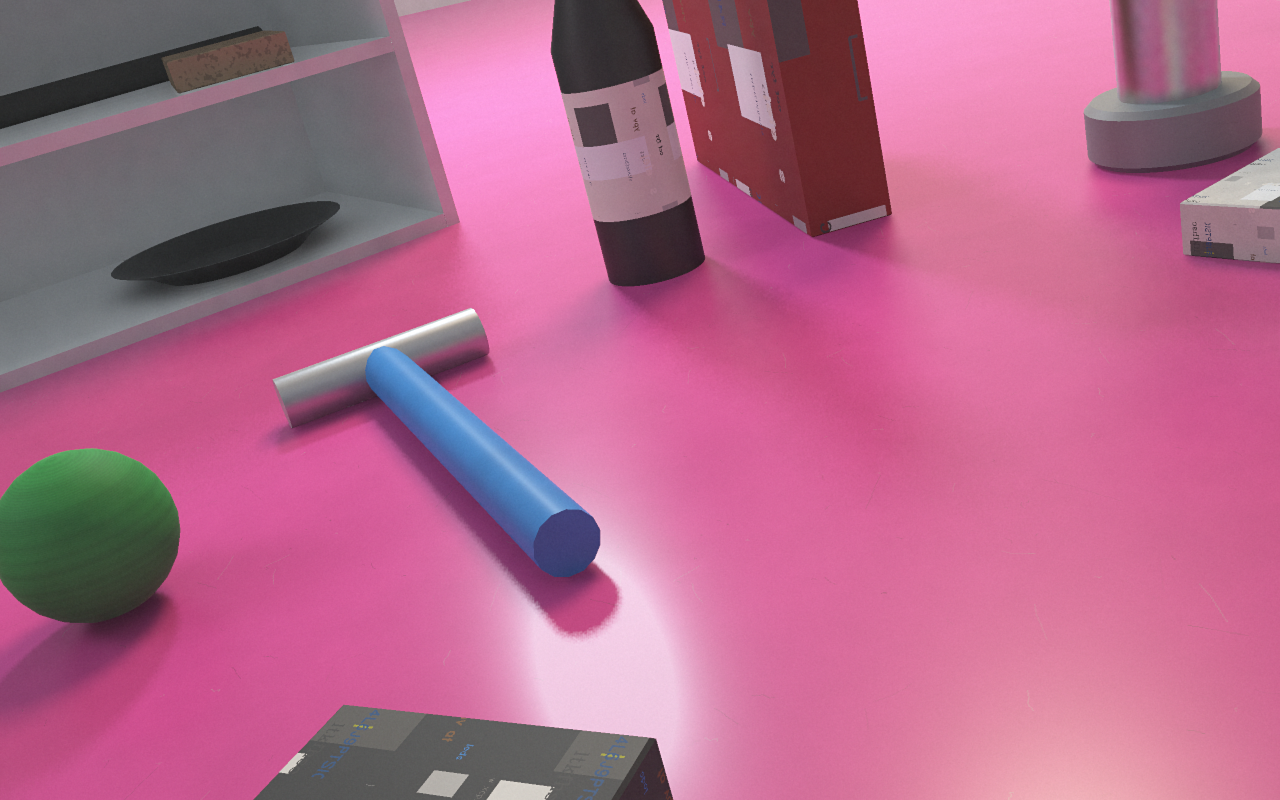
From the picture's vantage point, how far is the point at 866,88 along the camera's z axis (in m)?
0.702

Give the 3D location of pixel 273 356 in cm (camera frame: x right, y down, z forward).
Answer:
(-22.8, -2.7, 76.5)

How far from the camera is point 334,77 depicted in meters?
1.077

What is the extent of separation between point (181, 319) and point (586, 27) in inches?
16.12

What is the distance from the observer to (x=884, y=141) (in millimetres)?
909

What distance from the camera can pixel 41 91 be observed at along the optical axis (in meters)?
1.012

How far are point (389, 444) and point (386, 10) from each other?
1.573 feet

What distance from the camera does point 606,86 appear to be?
2.212ft

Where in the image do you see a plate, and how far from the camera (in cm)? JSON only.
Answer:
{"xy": [228, 246], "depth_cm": 105.6}

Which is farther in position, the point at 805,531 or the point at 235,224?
the point at 235,224

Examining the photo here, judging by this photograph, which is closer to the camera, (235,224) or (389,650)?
(389,650)

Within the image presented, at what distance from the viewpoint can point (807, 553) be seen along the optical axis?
0.401 metres

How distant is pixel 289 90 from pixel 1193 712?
1.078 meters

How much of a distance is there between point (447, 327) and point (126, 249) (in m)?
0.623

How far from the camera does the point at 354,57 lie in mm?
927

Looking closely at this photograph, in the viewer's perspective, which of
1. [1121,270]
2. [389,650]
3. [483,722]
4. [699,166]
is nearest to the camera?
[483,722]

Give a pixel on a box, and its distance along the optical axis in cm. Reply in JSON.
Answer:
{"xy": [227, 60], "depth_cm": 89.9}

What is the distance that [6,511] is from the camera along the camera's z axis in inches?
17.61

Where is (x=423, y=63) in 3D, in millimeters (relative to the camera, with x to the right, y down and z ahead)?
(-436, -678, 2476)
